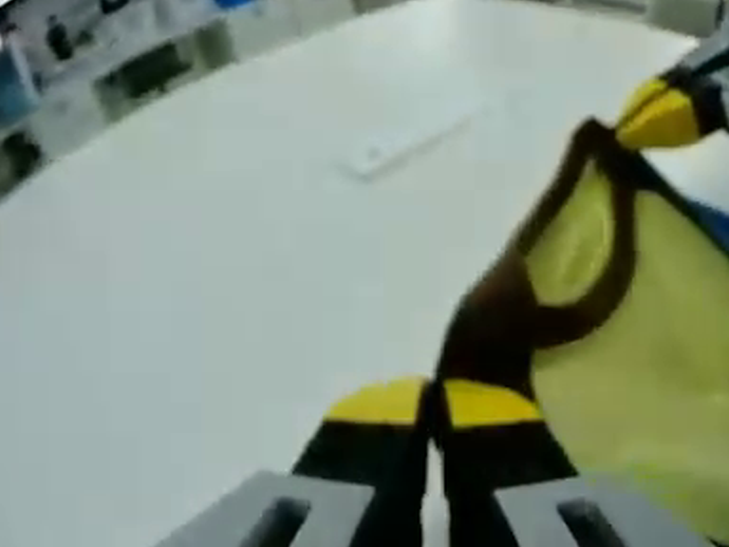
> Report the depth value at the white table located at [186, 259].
0.325 m.
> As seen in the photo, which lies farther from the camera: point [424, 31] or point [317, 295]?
Point [424, 31].
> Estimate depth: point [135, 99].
2.460 m.
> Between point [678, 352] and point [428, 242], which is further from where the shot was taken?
Point [428, 242].
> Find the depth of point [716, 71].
0.145 m.
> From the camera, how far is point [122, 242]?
0.366 m.
